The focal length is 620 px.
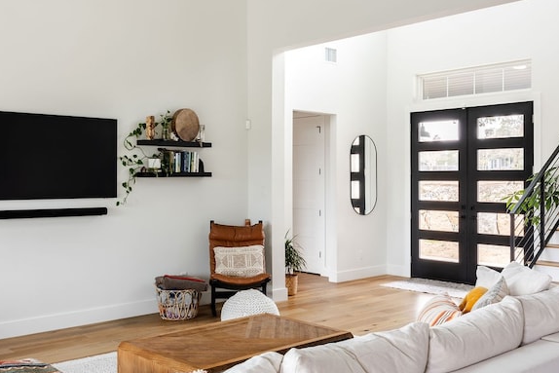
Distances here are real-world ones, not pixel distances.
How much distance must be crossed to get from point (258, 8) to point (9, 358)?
4.40 metres

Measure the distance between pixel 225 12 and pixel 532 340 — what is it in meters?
5.16

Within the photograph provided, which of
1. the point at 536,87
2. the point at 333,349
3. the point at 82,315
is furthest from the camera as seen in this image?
the point at 536,87

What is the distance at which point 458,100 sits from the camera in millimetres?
8067

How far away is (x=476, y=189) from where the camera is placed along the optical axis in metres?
7.90

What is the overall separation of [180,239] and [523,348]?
14.4ft

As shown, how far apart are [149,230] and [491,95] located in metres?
4.50

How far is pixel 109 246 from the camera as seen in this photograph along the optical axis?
19.5ft

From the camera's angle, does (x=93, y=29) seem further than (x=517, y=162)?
No

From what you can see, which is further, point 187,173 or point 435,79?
point 435,79

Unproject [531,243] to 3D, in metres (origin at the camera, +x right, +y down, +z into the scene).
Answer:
(2.86, 0.65, 7.05)

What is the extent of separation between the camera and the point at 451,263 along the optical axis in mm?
8159

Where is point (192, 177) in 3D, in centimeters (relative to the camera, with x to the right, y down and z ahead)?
(-93, -9, 659)

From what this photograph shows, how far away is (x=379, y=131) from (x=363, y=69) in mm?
900

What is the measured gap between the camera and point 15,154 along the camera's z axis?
532 centimetres

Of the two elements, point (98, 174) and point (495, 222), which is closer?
point (98, 174)

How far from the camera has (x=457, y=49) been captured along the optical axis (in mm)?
8064

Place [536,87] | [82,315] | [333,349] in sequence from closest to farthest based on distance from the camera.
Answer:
[333,349]
[82,315]
[536,87]

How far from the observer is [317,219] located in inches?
341

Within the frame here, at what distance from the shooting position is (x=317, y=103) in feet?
26.2

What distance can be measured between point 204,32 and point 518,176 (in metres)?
4.09

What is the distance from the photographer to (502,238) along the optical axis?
7.63m

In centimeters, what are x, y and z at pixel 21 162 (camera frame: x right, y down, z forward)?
(-223, -21, 535)
